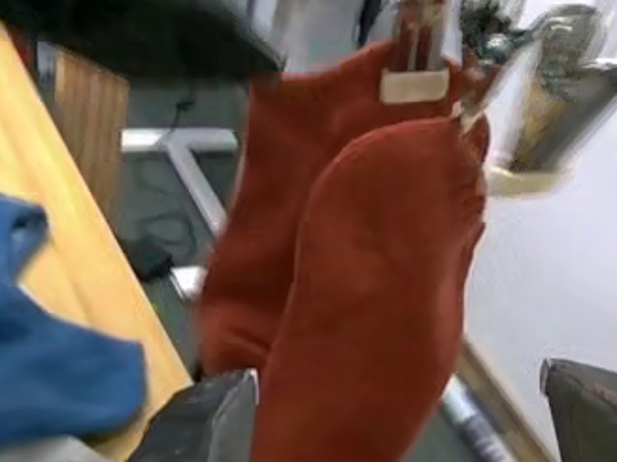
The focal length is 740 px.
<question>How far does the spot at pixel (14, 82) lie from the point of view of this shot?
A: 34.0 inches
B: 14.4 inches
C: 9.4 inches
D: 22.1 inches</question>
<answer>D: 22.1 inches</answer>
<question>Please compute the straight-line distance between the spot at pixel (604, 449) and the spot at pixel (127, 415).
A: 11.2 inches
B: 7.7 inches
C: 3.7 inches
D: 5.3 inches</question>
<answer>A: 11.2 inches</answer>
<question>For the spot at pixel (51, 263) and the spot at pixel (110, 359), which is farther from the camera?
A: the spot at pixel (51, 263)
B: the spot at pixel (110, 359)</question>
<answer>A: the spot at pixel (51, 263)</answer>
<question>Now determine: the spot at pixel (499, 455) or the spot at pixel (127, 415), which is farther from the camera?
A: the spot at pixel (499, 455)
B: the spot at pixel (127, 415)</question>
<answer>A: the spot at pixel (499, 455)</answer>
